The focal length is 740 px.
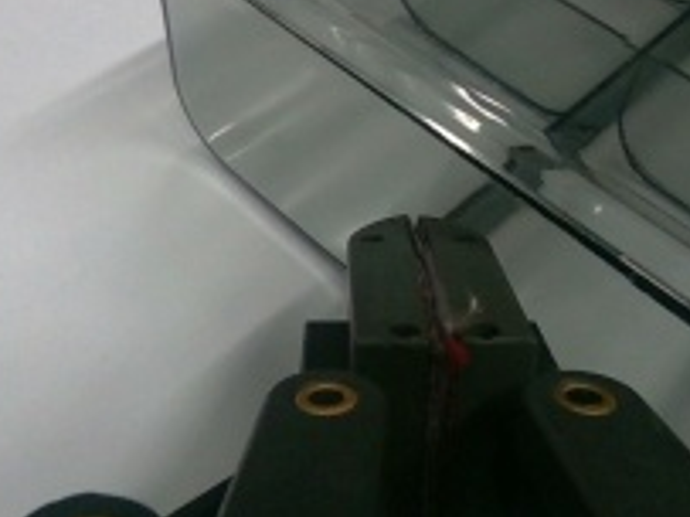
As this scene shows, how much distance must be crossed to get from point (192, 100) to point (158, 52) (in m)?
0.029

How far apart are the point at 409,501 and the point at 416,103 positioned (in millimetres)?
50

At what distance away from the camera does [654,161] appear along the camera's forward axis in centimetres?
15.1

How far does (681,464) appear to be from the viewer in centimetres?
6.3

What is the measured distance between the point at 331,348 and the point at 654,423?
36mm

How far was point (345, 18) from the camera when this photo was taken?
0.101m

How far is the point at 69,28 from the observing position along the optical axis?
0.164 m

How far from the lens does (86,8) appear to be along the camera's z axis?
0.552 feet

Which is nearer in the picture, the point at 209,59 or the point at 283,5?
the point at 283,5

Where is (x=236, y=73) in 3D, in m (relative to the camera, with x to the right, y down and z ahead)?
(-0.018, -0.031, 0.124)

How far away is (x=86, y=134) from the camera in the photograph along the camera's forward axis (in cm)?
14.7

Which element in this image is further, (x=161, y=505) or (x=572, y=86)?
(x=572, y=86)

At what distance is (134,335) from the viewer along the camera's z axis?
12.3cm

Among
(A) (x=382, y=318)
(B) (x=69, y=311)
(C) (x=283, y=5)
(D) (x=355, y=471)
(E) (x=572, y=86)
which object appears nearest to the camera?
(D) (x=355, y=471)

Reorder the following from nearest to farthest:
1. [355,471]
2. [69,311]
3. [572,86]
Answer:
[355,471], [69,311], [572,86]

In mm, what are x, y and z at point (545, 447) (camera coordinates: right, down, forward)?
(18, 17, 66)

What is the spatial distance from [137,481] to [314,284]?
44mm

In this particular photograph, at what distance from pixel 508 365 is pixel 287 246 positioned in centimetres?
6.6

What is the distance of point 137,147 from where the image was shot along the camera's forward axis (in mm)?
146

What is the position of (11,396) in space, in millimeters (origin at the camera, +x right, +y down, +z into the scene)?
(-53, 22, 115)

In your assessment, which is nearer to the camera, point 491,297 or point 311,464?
point 311,464

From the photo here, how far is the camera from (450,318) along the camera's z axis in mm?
82

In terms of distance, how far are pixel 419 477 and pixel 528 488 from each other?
0.50 inches
